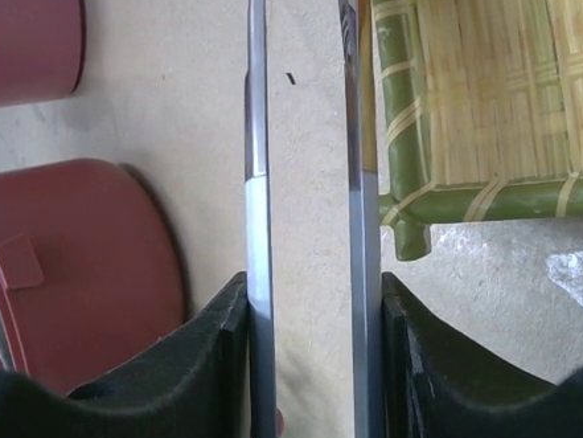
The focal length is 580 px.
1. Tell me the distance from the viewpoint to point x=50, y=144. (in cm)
47.5 centimeters
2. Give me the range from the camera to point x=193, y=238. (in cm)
31.8 centimeters
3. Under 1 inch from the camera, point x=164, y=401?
No
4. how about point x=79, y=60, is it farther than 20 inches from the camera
No
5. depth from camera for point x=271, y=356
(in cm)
11.9 centimeters
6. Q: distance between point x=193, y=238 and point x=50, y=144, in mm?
224 millimeters
